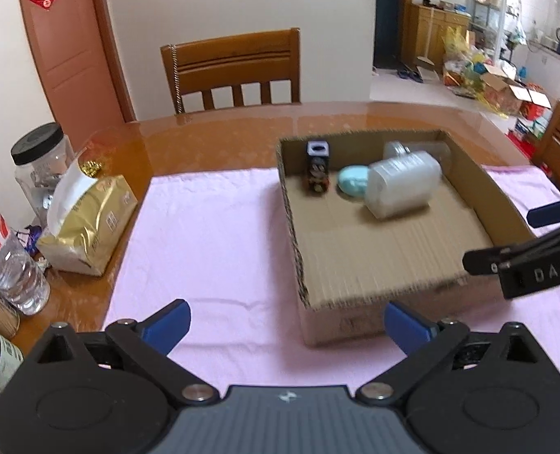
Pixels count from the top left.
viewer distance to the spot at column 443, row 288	21.3 centimeters
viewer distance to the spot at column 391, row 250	31.3 centimeters
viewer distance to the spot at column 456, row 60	280.8 centimeters
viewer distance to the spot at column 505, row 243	27.9 centimeters
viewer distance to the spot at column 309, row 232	33.8 centimeters
